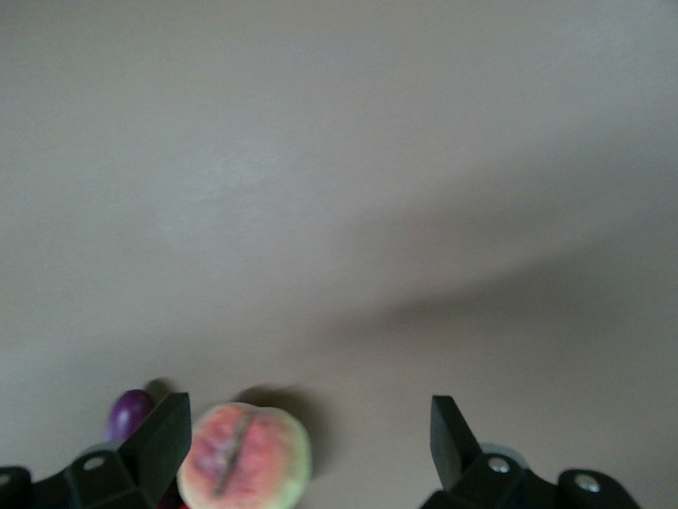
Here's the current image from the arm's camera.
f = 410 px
A straight line from the surface at (626, 323) to the surface at (215, 162) would be 29.2 cm long.
distance from the surface at (637, 379) to the surface at (599, 175) is roughly 13.6 cm
From the surface at (443, 58) to the surface at (208, 469) it is 28.8 cm.
